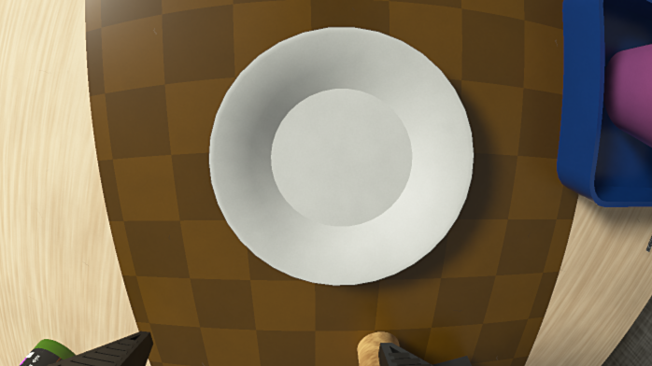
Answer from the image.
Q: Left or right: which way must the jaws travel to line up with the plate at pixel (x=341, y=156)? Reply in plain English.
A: In the photo, the plate at pixel (x=341, y=156) is found to the right of the gripper.
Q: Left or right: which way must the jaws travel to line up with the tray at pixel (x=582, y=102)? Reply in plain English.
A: In the photo, the tray at pixel (x=582, y=102) is found to the right of the gripper.
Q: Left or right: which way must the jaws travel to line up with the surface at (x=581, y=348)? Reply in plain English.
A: In the photo, the surface at (x=581, y=348) is found to the right of the gripper.
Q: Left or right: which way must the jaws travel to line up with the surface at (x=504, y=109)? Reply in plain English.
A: In the photo, the surface at (x=504, y=109) is found to the right of the gripper.
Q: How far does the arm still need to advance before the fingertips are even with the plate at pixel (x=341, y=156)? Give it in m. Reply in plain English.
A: Along the tool axis, the plate at pixel (x=341, y=156) sits beyond the tool tip by 0.101 meters.
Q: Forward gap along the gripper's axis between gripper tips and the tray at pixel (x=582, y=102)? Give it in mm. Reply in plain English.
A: Projected onto the approach axis, the distance from the fingertips to the tray at pixel (x=582, y=102) comes to 81 millimeters.
